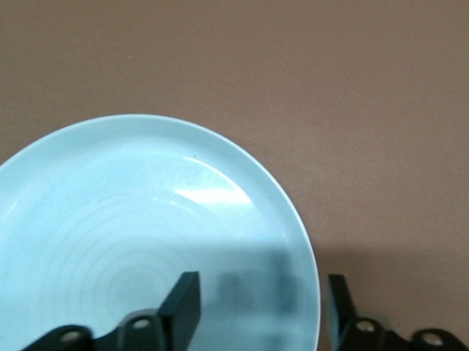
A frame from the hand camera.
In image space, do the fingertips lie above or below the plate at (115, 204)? Below
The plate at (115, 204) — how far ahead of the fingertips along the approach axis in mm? 33 millimeters
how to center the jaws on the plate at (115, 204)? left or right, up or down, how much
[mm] Left 81 millimeters, then up 33 millimeters
